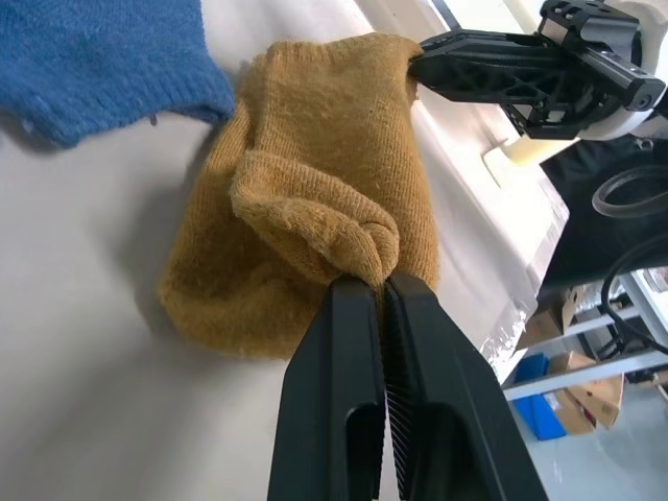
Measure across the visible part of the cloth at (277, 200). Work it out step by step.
Physical span ~ 7.6 cm
Edge pixels: (187, 208), (427, 187)
Span in pixels = sqrt((427 - 187)**2 + (208 - 187)**2) = 241 px
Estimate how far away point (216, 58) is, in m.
0.187
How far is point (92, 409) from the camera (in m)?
0.093
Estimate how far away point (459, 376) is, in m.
0.064
